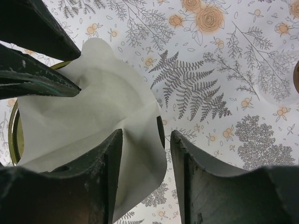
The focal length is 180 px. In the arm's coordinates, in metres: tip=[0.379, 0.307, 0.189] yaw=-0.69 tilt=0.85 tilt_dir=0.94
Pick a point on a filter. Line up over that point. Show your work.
Filter: pixel (93, 116)
Going straight down, the gripper lands at: (146, 134)
Gap right in the picture ≈ -0.041 m
Gap up in the picture ≈ 0.014 m
Picture right, in the arm's axes = (cos(yaw), sin(yaw)) = (cos(-0.69), sin(-0.69)) = (0.771, -0.637)
Picture up, in the arm's axes = (-sin(yaw), cos(yaw)) = (0.637, 0.771)
Move = gap right × picture right + gap up × picture up = -0.041 × (0.771, -0.637) + 0.014 × (0.637, 0.771) = (-0.023, 0.037) m
Target = tip + move = (0.379, 0.307) + (-0.023, 0.037) = (0.356, 0.344) m
Distance to move = √((-0.023)² + 0.037²) = 0.044 m
Lined up to begin with (within 0.02 m)? 0.044 ≥ 0.02, so no
